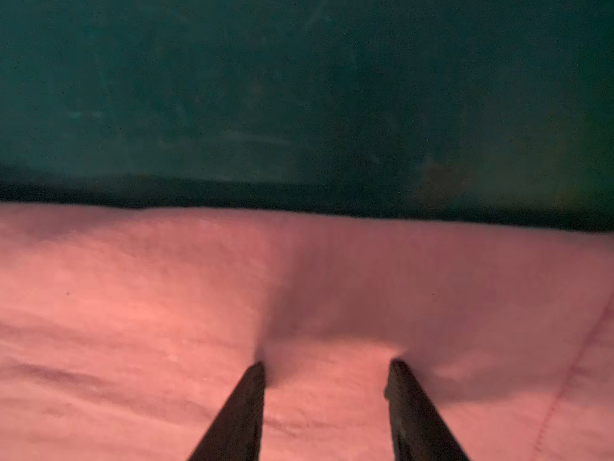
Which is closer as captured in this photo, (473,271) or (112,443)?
(473,271)

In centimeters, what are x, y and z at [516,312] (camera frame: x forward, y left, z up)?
(8.3, -5.7, -2.1)

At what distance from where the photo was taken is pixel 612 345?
3.31 inches

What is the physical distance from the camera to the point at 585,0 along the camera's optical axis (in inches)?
2.23

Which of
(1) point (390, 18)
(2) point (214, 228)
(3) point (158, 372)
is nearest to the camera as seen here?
(1) point (390, 18)

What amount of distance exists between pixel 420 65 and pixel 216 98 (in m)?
0.047

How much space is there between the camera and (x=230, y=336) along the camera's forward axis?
0.096 m

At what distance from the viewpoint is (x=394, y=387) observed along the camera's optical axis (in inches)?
3.53

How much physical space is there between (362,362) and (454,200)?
52 mm

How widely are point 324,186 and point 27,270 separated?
0.295 feet

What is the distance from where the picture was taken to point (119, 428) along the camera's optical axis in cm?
11.8

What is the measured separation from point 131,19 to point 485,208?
0.092 m

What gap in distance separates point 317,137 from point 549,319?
0.078m

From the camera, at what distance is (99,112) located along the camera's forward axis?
7.7cm

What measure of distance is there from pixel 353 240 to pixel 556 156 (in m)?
0.050

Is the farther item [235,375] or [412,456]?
[235,375]

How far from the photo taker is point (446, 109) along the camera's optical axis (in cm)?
6.7

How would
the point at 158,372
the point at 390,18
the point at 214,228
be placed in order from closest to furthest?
the point at 390,18
the point at 214,228
the point at 158,372

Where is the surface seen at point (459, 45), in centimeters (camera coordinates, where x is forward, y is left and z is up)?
(6.2, -3.2, 3.7)

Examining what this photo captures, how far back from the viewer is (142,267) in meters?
0.090

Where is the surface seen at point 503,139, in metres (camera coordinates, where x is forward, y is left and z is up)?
(0.069, -0.045, 0.020)

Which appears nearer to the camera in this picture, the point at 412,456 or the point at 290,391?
the point at 412,456

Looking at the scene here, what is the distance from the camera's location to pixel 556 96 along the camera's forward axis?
6.4 centimetres
